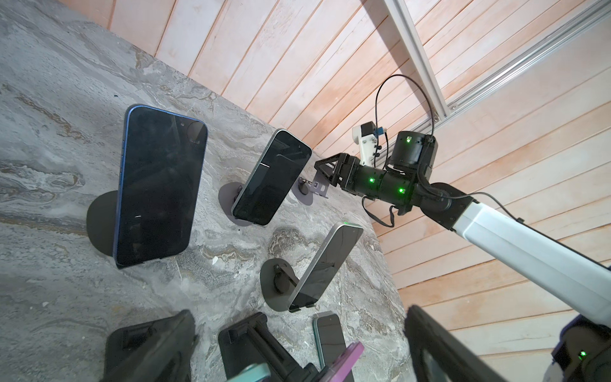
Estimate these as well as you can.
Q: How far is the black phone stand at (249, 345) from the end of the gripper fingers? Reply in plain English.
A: About 21.3 centimeters from the black phone stand at (249, 345).
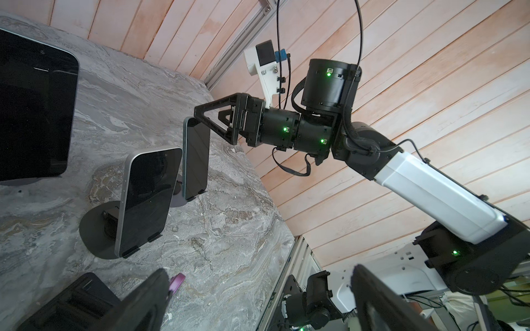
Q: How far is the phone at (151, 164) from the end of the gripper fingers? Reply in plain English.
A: About 17.5 centimeters from the phone at (151, 164).
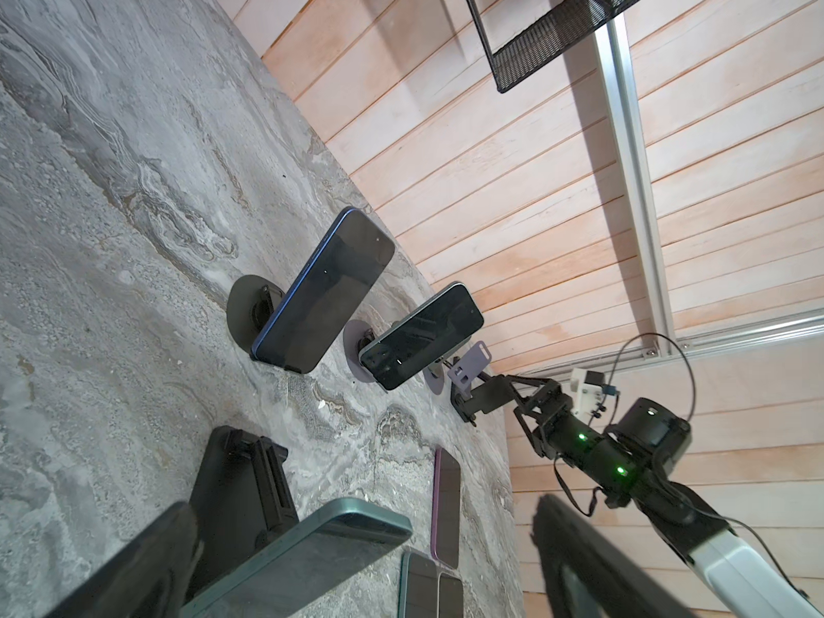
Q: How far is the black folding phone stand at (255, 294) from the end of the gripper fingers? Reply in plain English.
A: About 27.9 centimeters from the black folding phone stand at (255, 294).
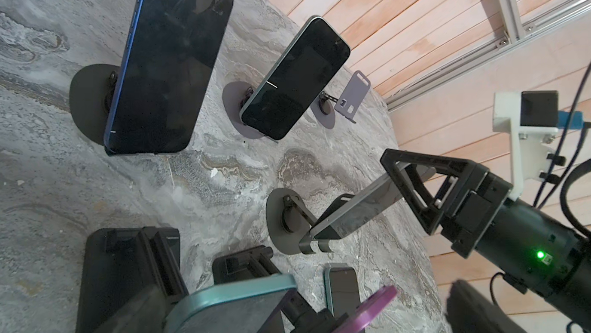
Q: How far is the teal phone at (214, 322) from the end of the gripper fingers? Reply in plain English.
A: About 6.5 centimeters from the teal phone at (214, 322).
